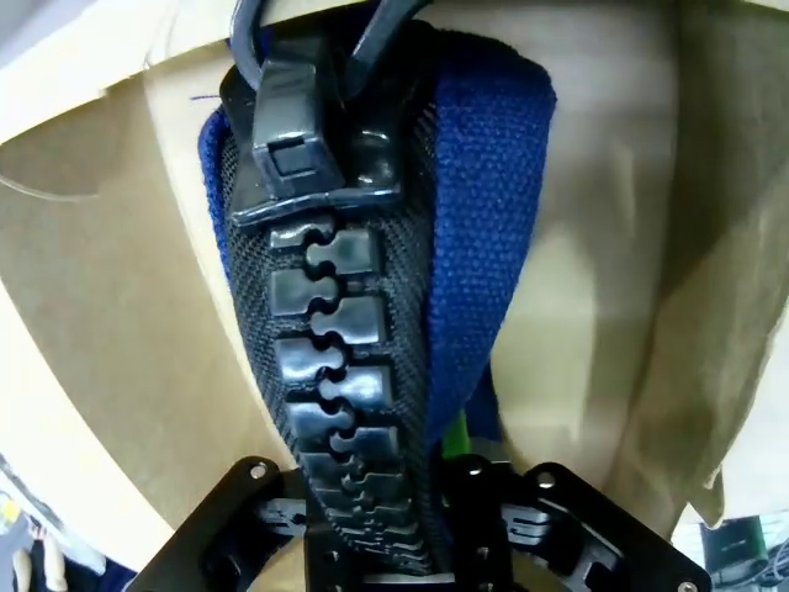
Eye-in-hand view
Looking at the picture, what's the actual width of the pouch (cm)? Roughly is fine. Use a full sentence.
The breadth of the pouch is about 4 cm.
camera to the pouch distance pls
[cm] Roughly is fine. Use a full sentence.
The image puts the pouch at a depth of 6 cm.
